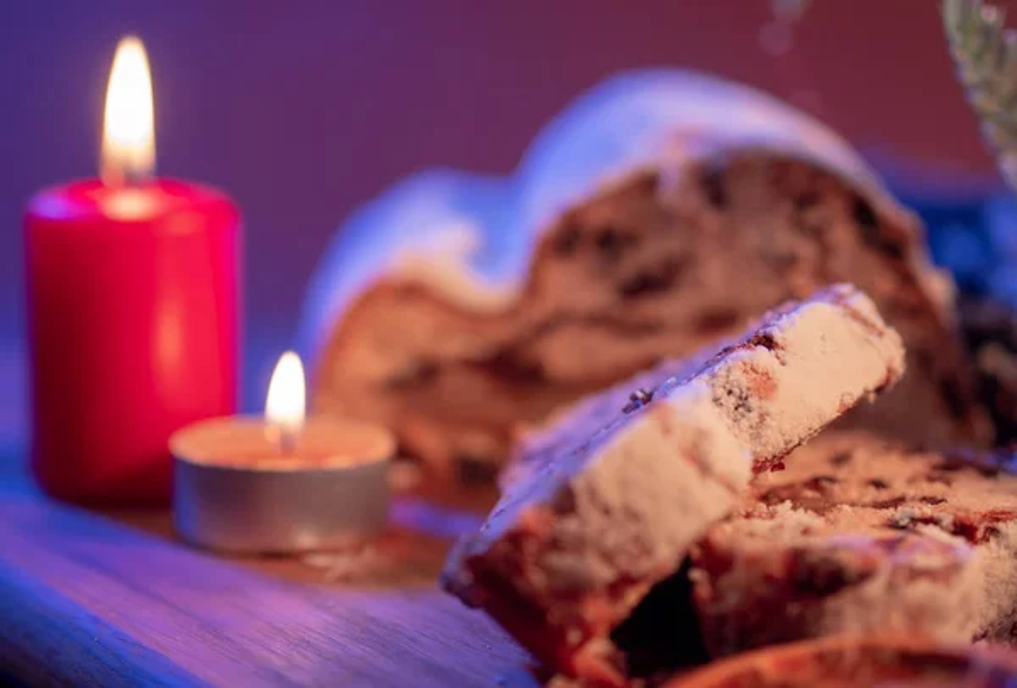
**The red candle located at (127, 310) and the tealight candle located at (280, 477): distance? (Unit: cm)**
4.9

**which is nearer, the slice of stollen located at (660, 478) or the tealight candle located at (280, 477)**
slice of stollen

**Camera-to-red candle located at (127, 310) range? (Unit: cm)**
40.2

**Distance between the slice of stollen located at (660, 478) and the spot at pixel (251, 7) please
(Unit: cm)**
29.1

